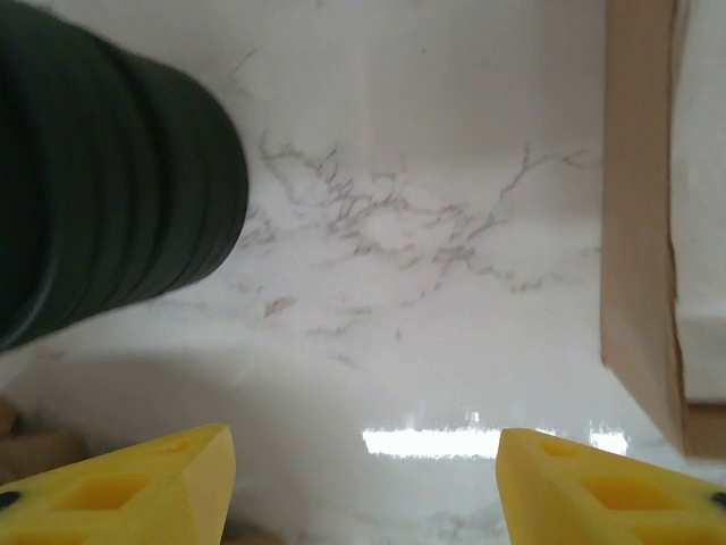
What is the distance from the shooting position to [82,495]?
0.07m

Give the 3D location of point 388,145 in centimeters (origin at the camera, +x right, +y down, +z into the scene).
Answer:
(0.9, -4.5, 15.4)

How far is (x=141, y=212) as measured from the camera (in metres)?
0.11

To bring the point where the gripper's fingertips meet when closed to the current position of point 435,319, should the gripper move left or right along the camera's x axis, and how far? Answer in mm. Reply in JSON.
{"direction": "right", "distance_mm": 26}

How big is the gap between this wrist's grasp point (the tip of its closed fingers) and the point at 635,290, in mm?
80

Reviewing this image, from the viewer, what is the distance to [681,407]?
9.5 centimetres

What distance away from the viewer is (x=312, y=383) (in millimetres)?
180

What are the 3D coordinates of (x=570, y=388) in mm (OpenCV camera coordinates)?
(73, 40, 157)

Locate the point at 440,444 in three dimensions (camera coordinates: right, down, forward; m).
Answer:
(0.030, 0.065, 0.172)

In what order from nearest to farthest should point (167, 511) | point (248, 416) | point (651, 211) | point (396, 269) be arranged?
point (167, 511), point (651, 211), point (396, 269), point (248, 416)

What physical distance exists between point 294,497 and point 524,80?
186 millimetres

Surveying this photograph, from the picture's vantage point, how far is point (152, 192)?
116 mm

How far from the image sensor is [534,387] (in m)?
0.16

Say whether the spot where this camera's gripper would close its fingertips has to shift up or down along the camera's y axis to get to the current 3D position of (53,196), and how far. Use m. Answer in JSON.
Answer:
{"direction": "up", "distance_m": 0.052}

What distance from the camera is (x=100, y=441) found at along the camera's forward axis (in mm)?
212

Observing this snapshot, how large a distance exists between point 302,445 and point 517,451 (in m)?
0.12

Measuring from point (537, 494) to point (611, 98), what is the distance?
115mm

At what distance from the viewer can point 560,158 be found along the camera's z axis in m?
0.14

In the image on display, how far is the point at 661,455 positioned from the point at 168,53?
230 mm

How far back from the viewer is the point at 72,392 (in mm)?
210

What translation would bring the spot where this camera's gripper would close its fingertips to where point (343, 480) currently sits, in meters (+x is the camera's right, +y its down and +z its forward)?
(-0.009, 0.049, 0.093)

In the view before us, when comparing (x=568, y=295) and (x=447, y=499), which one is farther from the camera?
(x=447, y=499)

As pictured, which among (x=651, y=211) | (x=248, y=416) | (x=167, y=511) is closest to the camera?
(x=167, y=511)

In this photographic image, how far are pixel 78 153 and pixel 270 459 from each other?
0.475ft

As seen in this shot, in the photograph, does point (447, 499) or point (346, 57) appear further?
point (447, 499)

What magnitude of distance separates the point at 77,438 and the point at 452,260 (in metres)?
0.20

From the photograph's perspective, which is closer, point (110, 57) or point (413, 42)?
point (110, 57)
